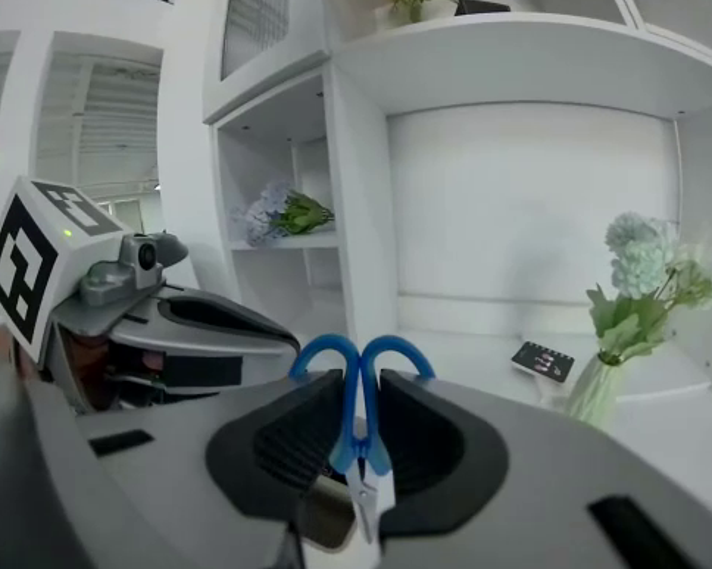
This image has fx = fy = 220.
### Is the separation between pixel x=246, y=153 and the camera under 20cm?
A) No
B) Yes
A

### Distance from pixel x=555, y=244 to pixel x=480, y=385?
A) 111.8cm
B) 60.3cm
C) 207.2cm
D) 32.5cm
D

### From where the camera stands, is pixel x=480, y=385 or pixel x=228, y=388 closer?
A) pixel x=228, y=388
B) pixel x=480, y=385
A

